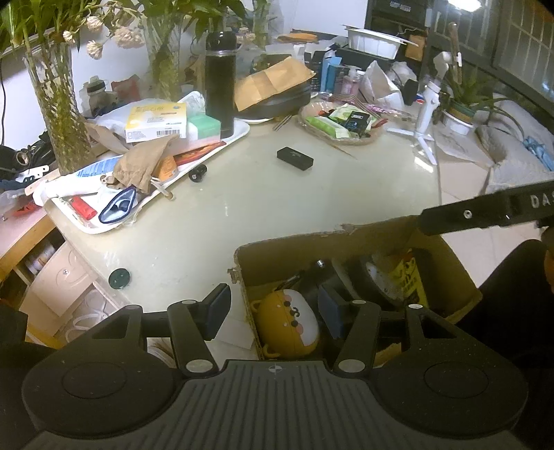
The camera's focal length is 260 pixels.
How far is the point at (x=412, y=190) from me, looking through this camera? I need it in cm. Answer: 47.0 cm.
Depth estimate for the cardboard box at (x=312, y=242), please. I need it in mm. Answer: 263 mm.
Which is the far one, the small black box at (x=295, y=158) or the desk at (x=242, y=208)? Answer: The small black box.
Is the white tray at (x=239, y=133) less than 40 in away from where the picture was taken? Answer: Yes.
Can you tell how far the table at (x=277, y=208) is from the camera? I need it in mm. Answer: 399 mm.
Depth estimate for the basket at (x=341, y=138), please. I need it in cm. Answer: 55.5 cm.
